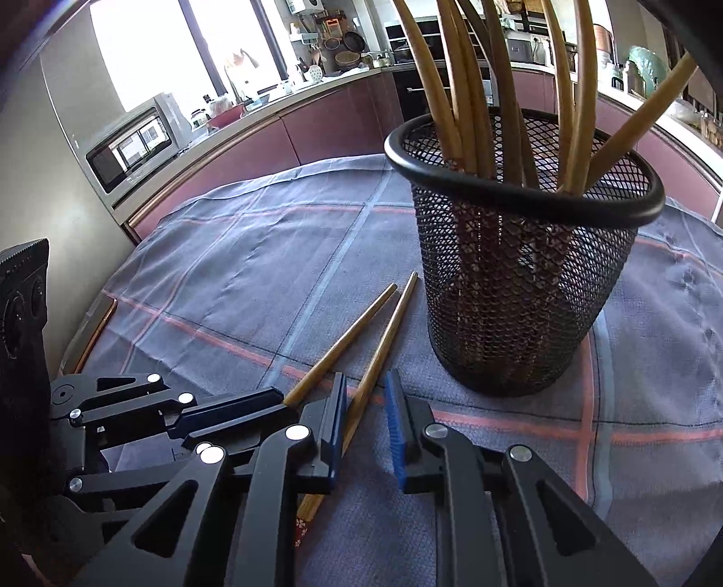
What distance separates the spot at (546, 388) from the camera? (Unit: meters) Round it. 0.10 m.
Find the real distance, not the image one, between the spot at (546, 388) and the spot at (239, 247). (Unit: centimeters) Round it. 27 cm.
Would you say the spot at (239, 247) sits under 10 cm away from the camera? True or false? False.
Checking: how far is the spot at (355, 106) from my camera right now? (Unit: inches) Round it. 54 in.
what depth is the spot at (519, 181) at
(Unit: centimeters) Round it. 8 cm.
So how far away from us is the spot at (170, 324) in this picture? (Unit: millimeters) 206 mm.
